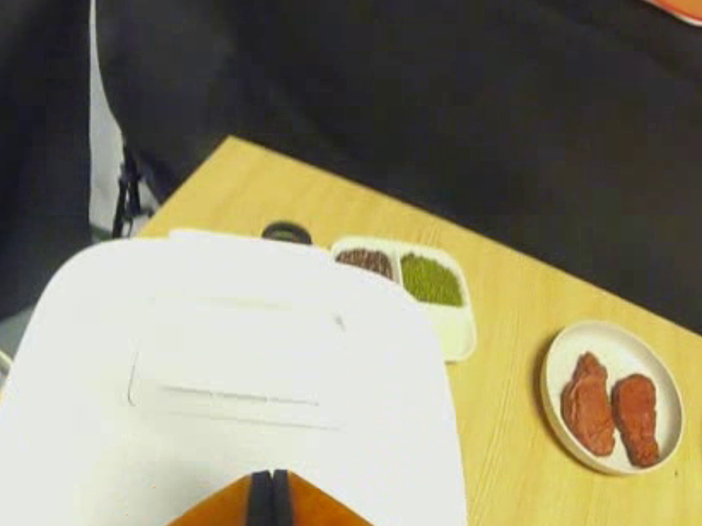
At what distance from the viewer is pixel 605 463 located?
45.2cm

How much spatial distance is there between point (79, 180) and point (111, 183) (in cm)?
13.3

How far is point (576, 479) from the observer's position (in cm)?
45.4

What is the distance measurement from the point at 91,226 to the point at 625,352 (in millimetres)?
1288

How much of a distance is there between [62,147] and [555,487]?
101.7 centimetres

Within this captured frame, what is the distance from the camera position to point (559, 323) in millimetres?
612

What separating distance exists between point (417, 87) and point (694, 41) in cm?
36.7

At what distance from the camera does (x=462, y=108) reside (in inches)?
26.44

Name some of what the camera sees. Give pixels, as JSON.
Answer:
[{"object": "white rice cooker", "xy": [214, 410]}]

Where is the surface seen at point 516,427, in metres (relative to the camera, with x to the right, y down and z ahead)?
(0.162, 0.175, 0.482)

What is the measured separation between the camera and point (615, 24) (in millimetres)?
511

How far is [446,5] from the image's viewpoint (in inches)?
22.93

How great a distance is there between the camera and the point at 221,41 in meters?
0.760

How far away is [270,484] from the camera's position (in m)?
0.137

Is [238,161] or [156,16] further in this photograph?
[156,16]

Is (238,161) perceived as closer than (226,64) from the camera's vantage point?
Yes

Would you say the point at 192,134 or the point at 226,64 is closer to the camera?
the point at 226,64

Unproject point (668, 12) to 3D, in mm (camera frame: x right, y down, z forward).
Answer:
(368, -307, 472)
